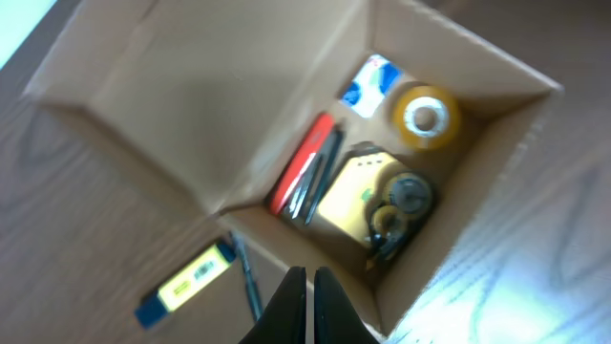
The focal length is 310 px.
The estimated width of the yellow highlighter located at column 198, row 273 is 26 millimetres.
Based on the photo, the length of the yellow highlighter located at column 198, row 273 is estimated at 117 millimetres.
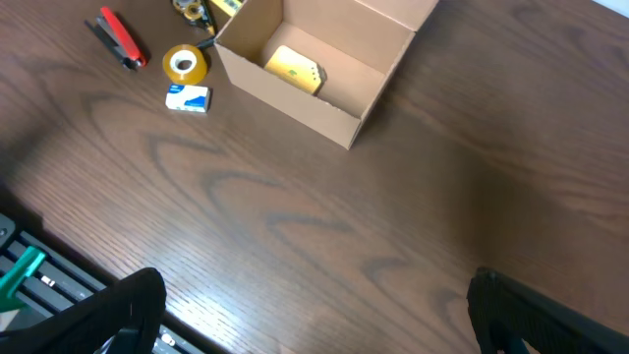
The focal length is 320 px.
The estimated width of the tape roll located at column 184, row 64 is 58 millimetres.
Based on the photo, the length of the small blue-and-white box is estimated at 59 millimetres.
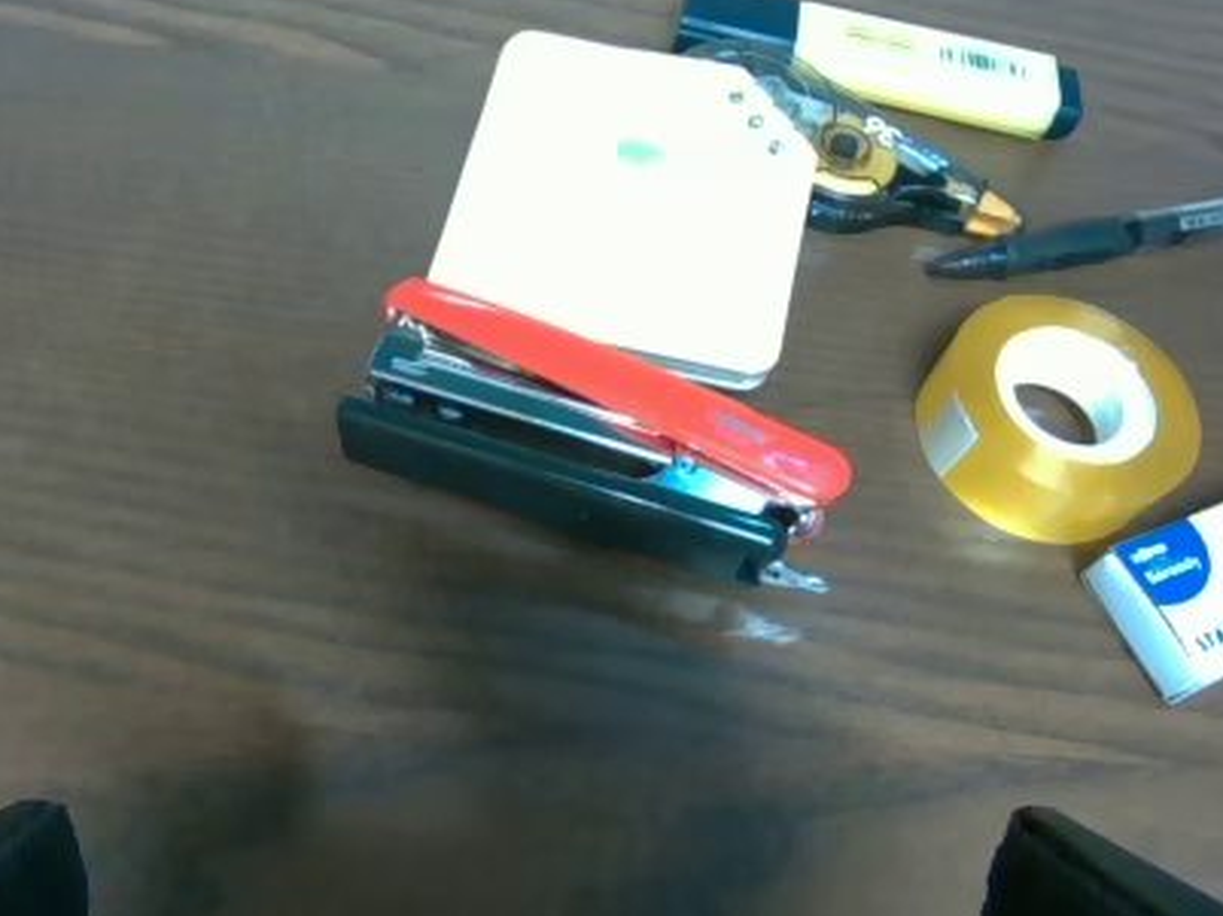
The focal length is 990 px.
The estimated width of the stapler located at column 509, row 415 is 37 millimetres.
Based on the photo, the length of the stapler located at column 509, row 415 is estimated at 95 millimetres.
